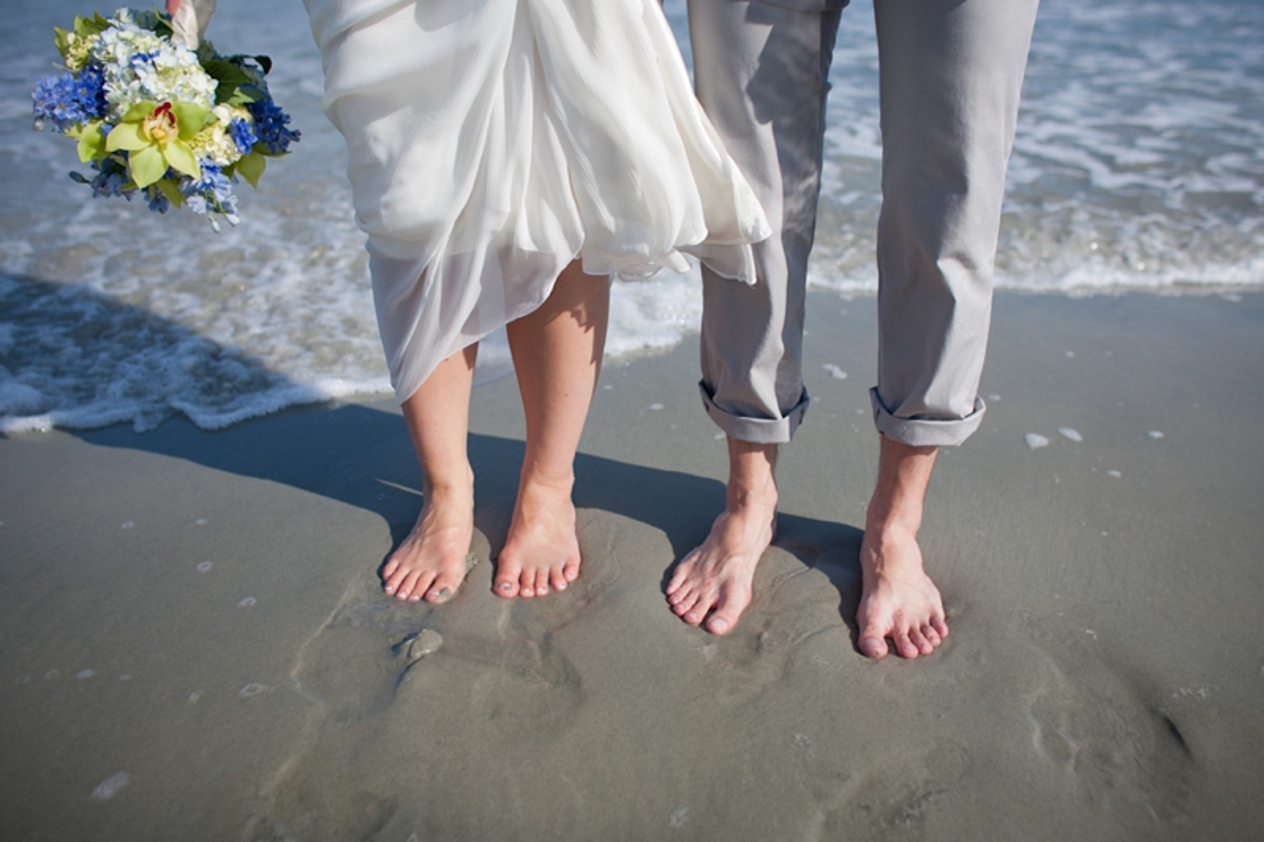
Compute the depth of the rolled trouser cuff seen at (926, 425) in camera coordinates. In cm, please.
122.4 cm.
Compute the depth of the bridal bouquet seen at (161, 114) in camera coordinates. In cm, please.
104.7 cm.
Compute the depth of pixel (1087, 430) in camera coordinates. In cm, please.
170.2 cm.
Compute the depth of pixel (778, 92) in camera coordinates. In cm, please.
113.4 cm.
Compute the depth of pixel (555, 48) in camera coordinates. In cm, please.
108.3 cm.
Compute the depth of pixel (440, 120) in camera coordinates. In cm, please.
111.8 cm.
